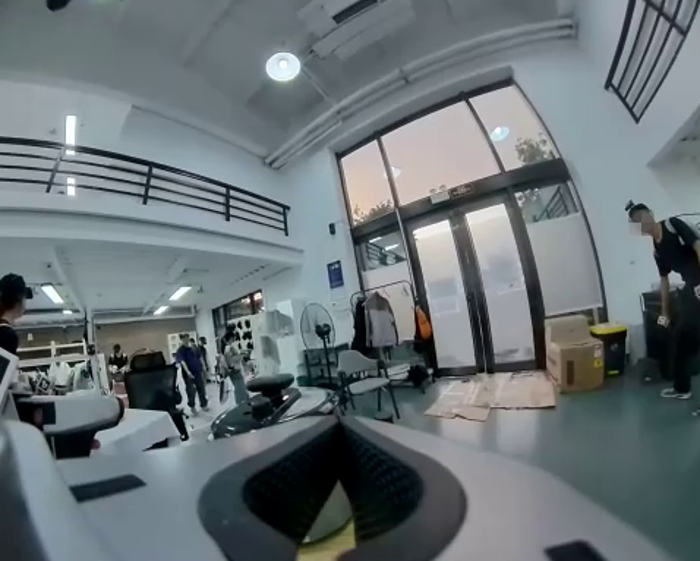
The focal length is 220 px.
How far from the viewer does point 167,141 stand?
2.638 m

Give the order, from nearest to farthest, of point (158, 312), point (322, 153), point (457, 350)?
point (457, 350) → point (322, 153) → point (158, 312)

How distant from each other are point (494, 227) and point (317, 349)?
3276 mm

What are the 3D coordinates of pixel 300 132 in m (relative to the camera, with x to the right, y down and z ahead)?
(-0.913, -2.860, 3.863)

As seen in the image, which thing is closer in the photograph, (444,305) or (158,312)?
(444,305)

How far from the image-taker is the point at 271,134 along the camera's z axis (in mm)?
4459

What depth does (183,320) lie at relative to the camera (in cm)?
539.3

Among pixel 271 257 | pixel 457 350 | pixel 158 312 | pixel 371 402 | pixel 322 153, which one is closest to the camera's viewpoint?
pixel 371 402

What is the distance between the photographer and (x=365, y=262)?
3.847 m

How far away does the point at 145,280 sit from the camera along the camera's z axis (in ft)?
11.179

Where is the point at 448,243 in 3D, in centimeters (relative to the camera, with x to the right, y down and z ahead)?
(144.5, -55.8, 311.6)

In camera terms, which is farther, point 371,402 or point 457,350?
point 457,350

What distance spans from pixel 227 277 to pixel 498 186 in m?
5.444

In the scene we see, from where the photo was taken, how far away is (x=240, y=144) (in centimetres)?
381.8

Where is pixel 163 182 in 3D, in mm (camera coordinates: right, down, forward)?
(-2622, -1480, 2494)

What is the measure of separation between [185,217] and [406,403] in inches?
143.59

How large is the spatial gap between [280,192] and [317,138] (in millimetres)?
1335

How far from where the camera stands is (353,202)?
406.1 centimetres

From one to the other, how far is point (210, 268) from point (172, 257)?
99.2cm

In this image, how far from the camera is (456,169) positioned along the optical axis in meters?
3.111

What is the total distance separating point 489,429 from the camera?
4.597ft

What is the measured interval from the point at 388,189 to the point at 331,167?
1.190 meters
